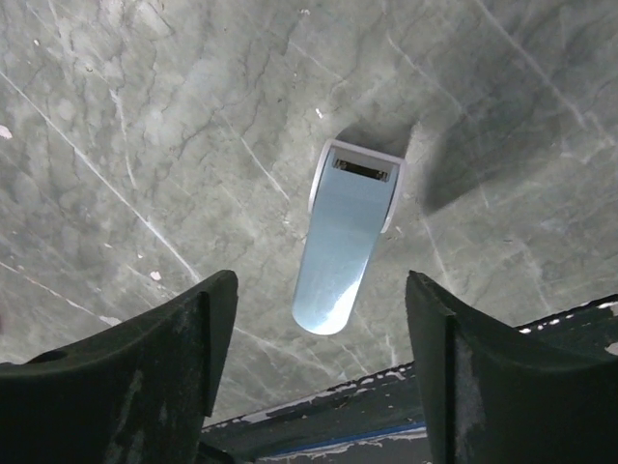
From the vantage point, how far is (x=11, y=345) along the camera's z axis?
1.200ft

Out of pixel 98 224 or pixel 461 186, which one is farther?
pixel 98 224

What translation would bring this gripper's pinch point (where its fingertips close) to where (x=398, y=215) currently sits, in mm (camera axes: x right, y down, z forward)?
(31, -25, 14)

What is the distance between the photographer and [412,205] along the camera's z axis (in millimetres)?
158

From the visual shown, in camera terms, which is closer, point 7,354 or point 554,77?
point 554,77

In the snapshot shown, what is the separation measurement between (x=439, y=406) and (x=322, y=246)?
0.058m

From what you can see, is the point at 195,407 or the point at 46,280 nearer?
the point at 195,407

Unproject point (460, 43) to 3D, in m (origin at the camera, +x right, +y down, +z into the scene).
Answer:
(0.043, -0.053, 0.115)

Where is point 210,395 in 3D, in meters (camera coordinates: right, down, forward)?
(-0.028, 0.048, 0.124)

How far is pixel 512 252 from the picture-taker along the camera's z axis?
0.530 feet

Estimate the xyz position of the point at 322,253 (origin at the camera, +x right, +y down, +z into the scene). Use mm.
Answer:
(4, 7, 136)

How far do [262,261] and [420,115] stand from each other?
0.106m

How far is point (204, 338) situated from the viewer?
11.6 cm

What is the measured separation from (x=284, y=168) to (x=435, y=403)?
9.8 centimetres

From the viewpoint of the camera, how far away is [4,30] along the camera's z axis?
151 millimetres

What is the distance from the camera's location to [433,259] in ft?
0.574

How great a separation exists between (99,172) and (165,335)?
0.125 m

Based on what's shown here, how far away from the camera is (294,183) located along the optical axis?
166 mm

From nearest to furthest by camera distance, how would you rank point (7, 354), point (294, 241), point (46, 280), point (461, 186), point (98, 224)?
point (461, 186) < point (294, 241) < point (98, 224) < point (46, 280) < point (7, 354)

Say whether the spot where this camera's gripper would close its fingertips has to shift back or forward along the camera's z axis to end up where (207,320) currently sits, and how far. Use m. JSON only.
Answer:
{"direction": "back", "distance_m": 0.031}

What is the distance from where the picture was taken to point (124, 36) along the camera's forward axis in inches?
5.56

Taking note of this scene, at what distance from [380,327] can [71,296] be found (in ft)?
0.653

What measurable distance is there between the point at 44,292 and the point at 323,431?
224mm

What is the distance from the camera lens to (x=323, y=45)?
0.126 meters

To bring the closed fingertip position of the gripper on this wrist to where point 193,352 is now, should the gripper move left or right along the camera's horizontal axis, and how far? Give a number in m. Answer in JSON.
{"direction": "left", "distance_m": 0.034}

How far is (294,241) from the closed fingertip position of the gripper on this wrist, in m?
0.044

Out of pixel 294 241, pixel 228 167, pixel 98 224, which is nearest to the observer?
pixel 228 167
